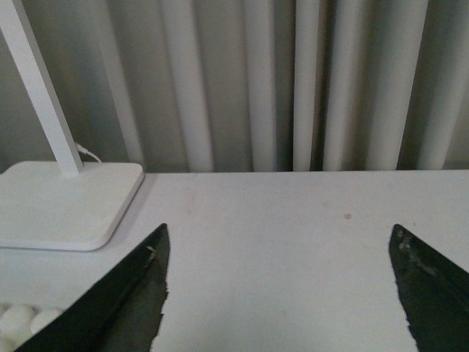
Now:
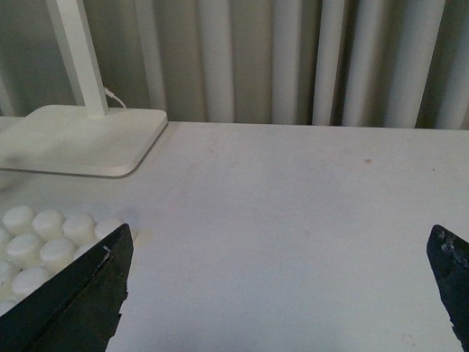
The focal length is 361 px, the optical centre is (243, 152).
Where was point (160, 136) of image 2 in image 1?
[136, 193]
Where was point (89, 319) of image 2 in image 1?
on the gripper
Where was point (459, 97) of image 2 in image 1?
[439, 139]
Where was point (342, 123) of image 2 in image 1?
[322, 166]
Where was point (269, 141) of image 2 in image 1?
[248, 195]
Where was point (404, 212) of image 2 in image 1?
[383, 281]
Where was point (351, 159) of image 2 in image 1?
[331, 214]
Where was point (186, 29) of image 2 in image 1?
[158, 79]
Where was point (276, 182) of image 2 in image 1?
[254, 248]
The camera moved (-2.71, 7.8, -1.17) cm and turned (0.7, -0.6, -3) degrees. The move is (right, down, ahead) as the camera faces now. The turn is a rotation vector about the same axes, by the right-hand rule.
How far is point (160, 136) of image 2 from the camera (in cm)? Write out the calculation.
In image 1: (136, 193)
Lens distortion: small
Corrected for the turn = (136, 193) rotated by (-0.7, 0.6, 3) degrees = (138, 192)
Parallax in y = 192 - 136 = 56 px
Pixels from centre = 192 - 152 = 40 px
Depth = (focal length * move down - pixels from centre * move ahead) / parallax = (361 * 7.8 - 40 * (-1.17)) / 56 = (2815.8 - (-46.8)) / 56 = 2862.6 / 56 = 51.1 cm
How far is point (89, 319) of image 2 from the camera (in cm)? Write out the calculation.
In image 1: it moves with the camera, so can't triangulate
Depth by eye ~ 7.7 cm
